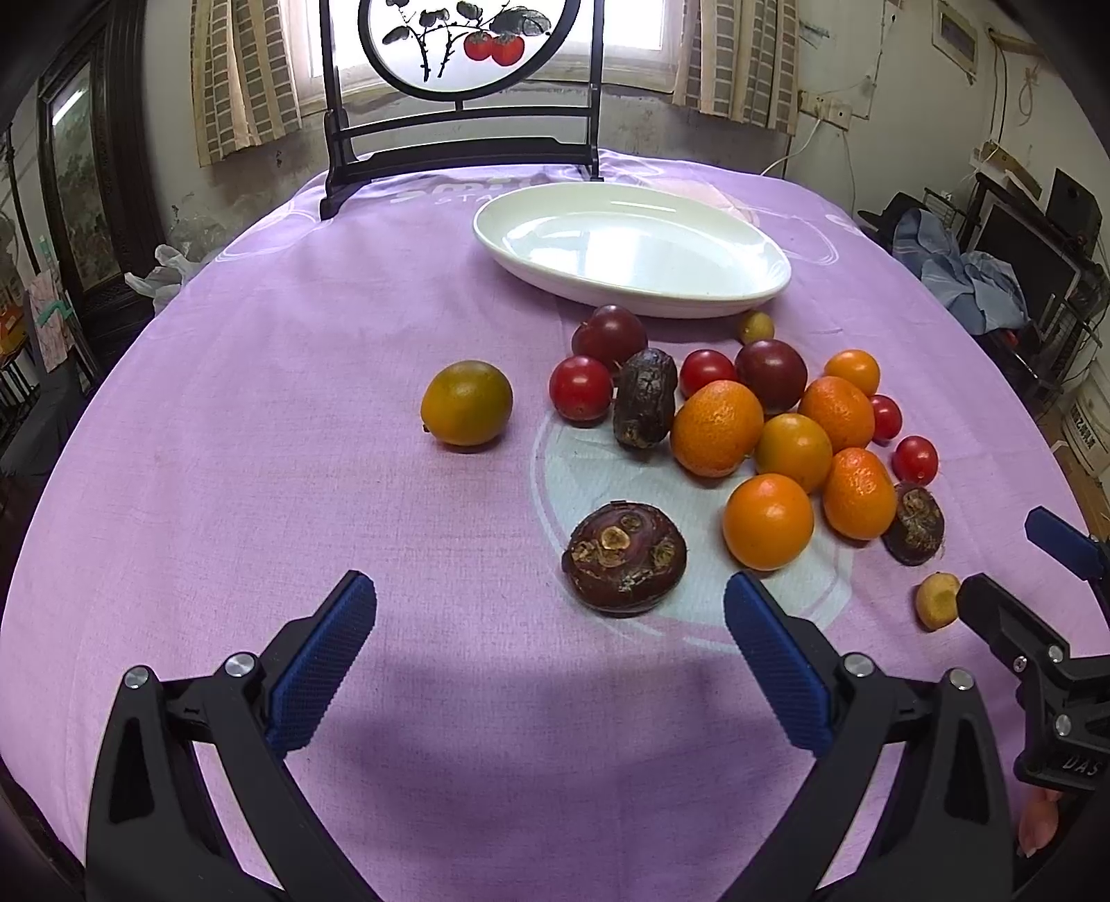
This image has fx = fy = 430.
What's the minimum gripper opening that fits around the dark brown fruit at [626, 556]?
It measures about 41 mm.
distance from camera to the yellow-green fruit at [468, 402]?
I'd say 174 mm.
Quick one: depth of the white oval plate?
I'd estimate 324 mm.
Farther one, the black stand at [348, 173] or the dark brown fruit at [626, 556]?
The black stand lies farther out.
